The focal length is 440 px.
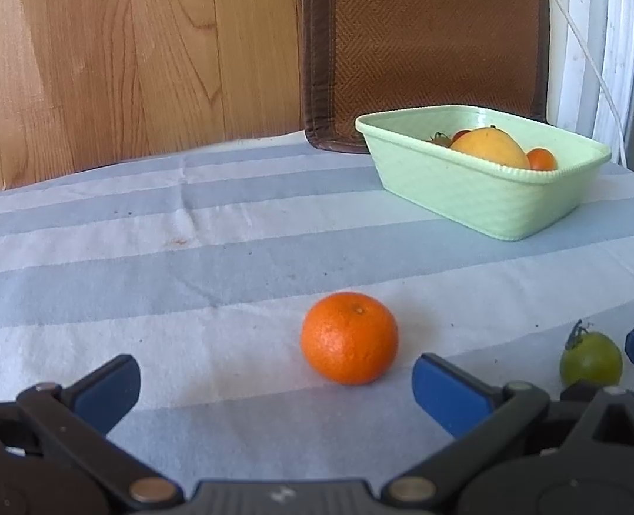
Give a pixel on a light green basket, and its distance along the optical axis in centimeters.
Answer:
[477,194], 25.9 centimeters

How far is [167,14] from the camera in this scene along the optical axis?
15.43 inches

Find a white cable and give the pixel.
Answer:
(566, 6)

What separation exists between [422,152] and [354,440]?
0.195 meters

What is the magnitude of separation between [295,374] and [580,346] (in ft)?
0.392

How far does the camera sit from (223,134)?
0.483 m

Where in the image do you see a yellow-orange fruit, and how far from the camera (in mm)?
[490,149], 259 mm

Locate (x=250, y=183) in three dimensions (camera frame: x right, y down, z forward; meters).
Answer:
(-0.055, -0.062, 0.360)

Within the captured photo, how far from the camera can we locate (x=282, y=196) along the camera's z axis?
13.03 inches

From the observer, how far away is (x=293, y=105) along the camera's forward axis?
1.604 feet

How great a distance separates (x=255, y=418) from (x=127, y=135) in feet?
1.306

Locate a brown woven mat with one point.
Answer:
(424, 12)

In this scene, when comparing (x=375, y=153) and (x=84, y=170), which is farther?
(x=84, y=170)

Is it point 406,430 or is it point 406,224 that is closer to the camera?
point 406,430

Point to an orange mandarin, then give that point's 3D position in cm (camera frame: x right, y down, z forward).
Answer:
[349, 338], at (1.2, 2.9, 15.8)

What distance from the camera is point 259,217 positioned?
0.972 feet

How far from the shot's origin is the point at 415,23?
18.26 inches

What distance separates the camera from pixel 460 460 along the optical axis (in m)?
0.067

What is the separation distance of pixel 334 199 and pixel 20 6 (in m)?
0.392

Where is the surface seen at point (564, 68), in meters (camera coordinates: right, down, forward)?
(0.405, -0.300, 0.576)

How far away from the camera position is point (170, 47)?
1.353ft

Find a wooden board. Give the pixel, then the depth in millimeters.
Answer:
(36,17), 340 millimeters

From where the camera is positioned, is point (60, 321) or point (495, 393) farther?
point (60, 321)
